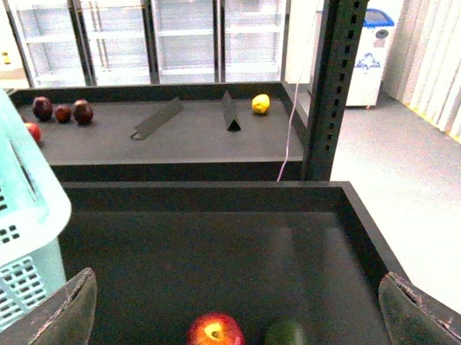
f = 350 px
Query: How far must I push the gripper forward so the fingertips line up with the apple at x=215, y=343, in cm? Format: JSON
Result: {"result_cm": 22.7}
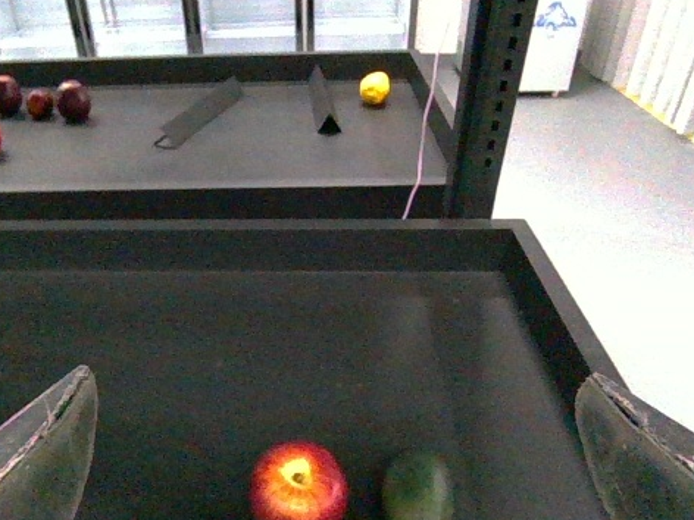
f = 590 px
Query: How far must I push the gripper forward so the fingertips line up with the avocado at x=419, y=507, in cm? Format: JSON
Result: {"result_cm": 23.0}
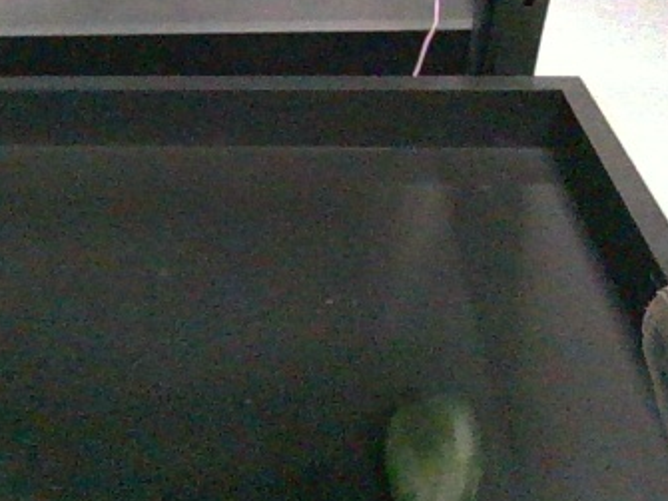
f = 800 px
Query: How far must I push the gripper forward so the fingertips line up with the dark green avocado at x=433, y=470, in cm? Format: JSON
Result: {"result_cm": 22.9}
